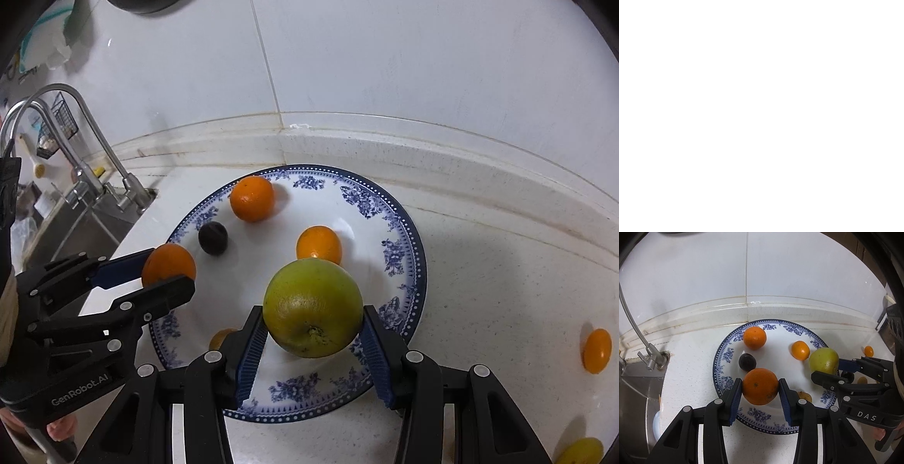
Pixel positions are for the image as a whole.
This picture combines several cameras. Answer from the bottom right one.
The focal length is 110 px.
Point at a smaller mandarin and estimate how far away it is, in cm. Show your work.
Pixel: (800, 350)
Edge pixels: (795, 341), (805, 360)
Span in pixels = √((805 − 795)² + (360 − 341)²) = 21 px
Actual span ≈ 3.5 cm
Distance from the camera = focal length × actual span ÷ span in pixels = 110 × 3.5 ÷ 21 = 18.3 cm
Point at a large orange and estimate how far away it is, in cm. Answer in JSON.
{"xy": [760, 386], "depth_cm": 10.2}
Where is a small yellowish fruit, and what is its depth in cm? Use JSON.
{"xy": [805, 395], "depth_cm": 12.8}
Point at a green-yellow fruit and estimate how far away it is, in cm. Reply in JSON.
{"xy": [823, 360], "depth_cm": 13.8}
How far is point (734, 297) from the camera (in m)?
0.208
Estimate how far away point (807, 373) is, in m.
0.171
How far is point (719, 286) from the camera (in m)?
0.179
